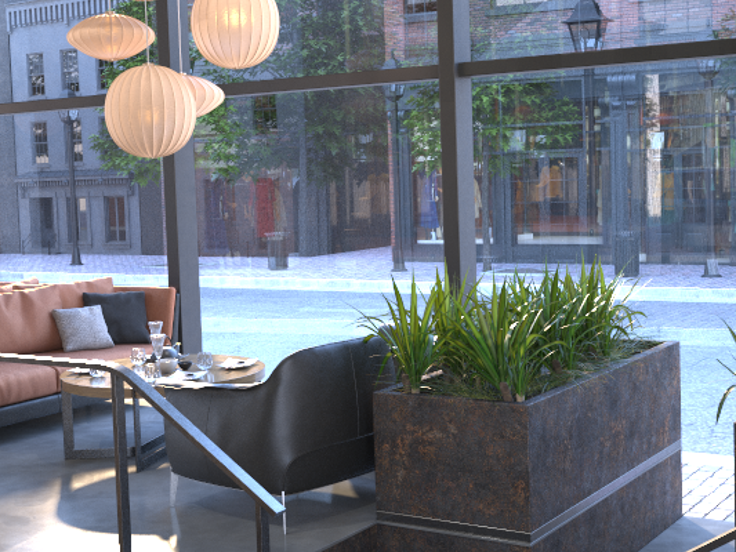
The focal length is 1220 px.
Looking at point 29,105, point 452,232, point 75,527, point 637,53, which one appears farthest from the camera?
point 29,105

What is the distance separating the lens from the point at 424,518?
5.01 m

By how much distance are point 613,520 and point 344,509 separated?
1.22 meters

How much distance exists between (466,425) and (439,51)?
2.68 meters

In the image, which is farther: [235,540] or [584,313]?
[584,313]

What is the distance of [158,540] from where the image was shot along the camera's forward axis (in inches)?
194

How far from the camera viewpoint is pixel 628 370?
222 inches

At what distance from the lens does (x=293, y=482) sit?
16.3ft

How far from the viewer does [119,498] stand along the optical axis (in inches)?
159

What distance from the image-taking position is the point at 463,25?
22.5ft

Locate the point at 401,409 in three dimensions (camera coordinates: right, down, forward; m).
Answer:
(0.13, 0.54, 5.02)

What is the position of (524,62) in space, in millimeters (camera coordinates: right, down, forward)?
(839, -1150, 6619)

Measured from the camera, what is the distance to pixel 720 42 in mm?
6062

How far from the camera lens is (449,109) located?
22.4 ft

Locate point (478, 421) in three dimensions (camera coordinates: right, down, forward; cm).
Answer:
(43, 57, 484)

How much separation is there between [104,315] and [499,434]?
3.72 meters

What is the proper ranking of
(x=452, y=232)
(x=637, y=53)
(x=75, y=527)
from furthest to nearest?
(x=452, y=232)
(x=637, y=53)
(x=75, y=527)

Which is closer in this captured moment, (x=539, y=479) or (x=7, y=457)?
(x=539, y=479)

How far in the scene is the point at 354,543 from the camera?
197 inches

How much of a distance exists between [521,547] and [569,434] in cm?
54

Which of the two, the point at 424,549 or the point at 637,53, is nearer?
the point at 424,549

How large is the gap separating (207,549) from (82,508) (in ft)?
3.00

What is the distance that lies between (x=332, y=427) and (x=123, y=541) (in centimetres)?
125
